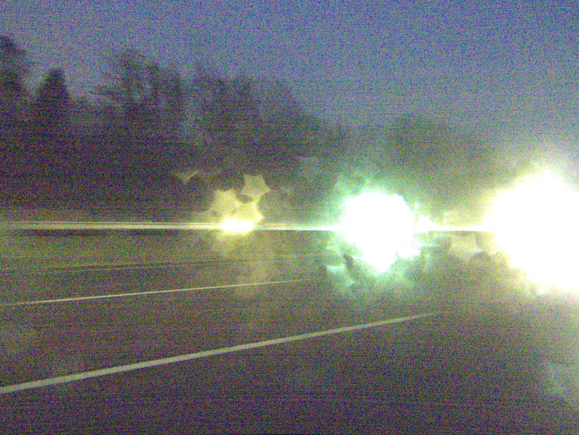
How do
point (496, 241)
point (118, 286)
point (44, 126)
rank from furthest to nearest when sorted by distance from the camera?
point (44, 126) → point (496, 241) → point (118, 286)

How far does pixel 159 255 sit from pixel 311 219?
37628 mm

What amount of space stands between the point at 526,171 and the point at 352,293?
154 ft

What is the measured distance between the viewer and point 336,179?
204ft

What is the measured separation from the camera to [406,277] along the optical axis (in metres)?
9.45

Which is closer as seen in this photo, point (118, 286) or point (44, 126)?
point (118, 286)

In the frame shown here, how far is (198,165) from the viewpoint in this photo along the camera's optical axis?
4516 cm

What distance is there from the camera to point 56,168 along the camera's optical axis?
114 ft

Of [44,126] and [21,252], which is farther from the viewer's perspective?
[44,126]

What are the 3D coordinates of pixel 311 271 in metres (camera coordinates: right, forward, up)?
(0.61, 9.99, -1.45)

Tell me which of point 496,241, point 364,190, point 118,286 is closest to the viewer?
point 118,286

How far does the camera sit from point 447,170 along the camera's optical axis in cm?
5441

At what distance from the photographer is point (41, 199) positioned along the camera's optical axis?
106ft

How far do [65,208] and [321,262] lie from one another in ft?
92.7

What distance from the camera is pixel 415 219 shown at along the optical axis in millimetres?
26841

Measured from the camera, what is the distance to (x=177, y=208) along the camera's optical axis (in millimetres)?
39511

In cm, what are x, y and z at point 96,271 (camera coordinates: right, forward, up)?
(-513, 931, -138)

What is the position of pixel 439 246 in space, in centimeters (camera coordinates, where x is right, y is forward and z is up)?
(826, 1991, -155)

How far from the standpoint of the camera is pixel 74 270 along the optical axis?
9.46 m

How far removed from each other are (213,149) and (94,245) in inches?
1908

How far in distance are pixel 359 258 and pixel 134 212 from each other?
30.0m

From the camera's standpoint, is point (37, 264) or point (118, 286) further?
point (37, 264)

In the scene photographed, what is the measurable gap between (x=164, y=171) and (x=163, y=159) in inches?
157
